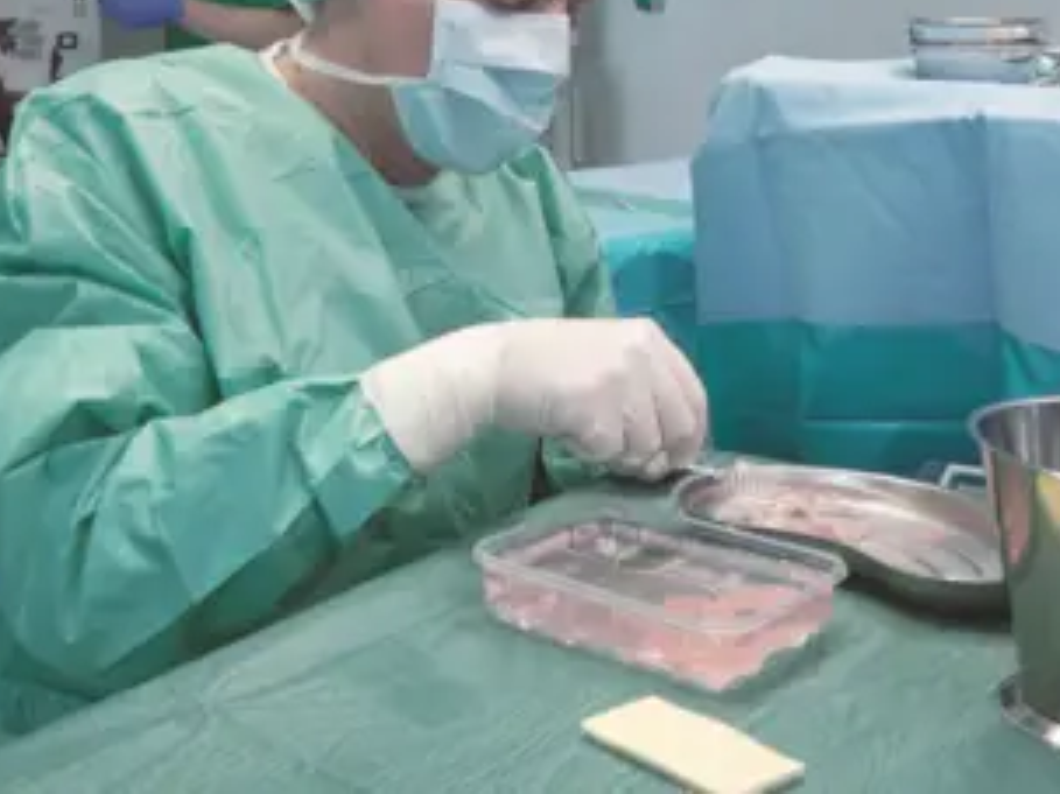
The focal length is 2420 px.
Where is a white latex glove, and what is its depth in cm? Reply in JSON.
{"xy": [547, 393], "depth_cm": 131.1}
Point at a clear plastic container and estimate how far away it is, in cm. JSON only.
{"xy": [662, 596], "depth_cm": 119.8}
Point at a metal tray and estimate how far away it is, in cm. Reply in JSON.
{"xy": [862, 526], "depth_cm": 133.6}
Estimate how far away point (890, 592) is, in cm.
123.0
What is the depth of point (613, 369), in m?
1.327
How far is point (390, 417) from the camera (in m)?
1.244
